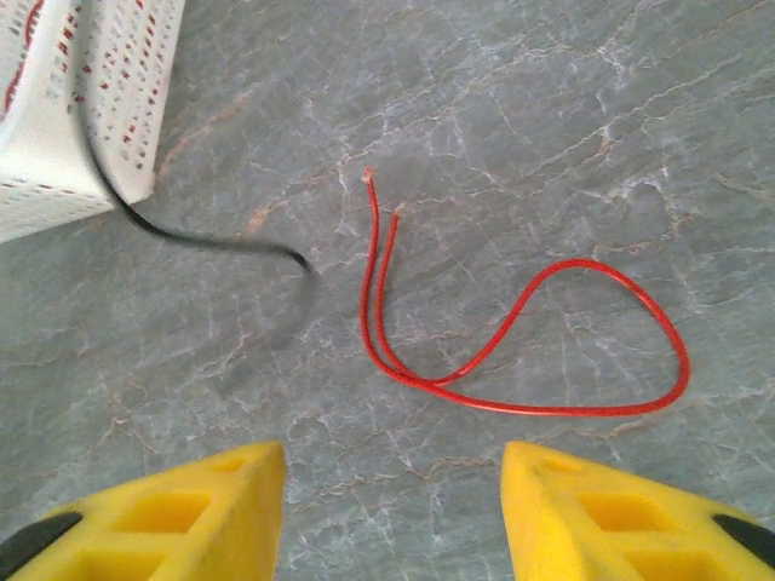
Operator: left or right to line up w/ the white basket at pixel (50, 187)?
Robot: left
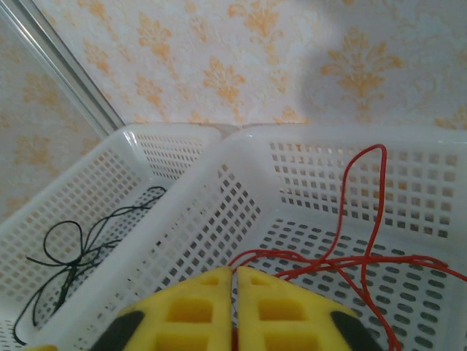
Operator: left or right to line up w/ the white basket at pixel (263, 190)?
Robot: right
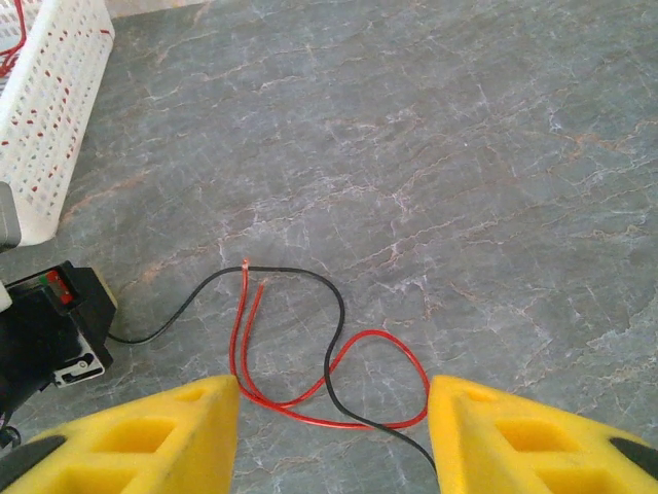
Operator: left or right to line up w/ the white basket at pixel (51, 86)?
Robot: left
